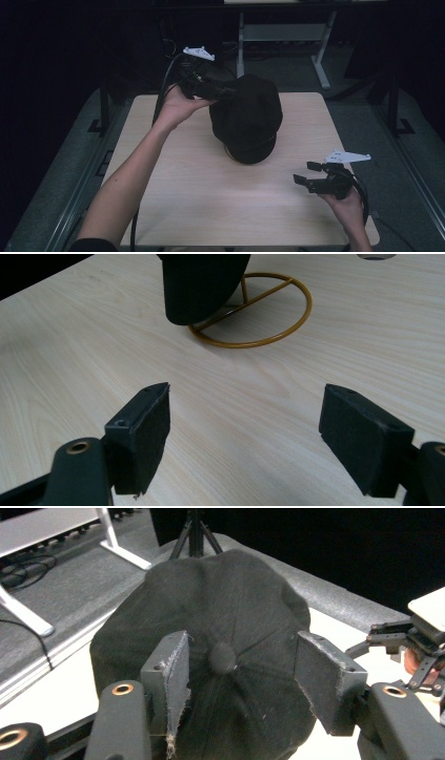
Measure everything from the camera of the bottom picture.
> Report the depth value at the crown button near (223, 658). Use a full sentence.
The crown button near (223, 658) has a depth from the camera of 13.6cm.
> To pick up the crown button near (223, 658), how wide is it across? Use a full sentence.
The crown button near (223, 658) is approximately 1.5cm in width.
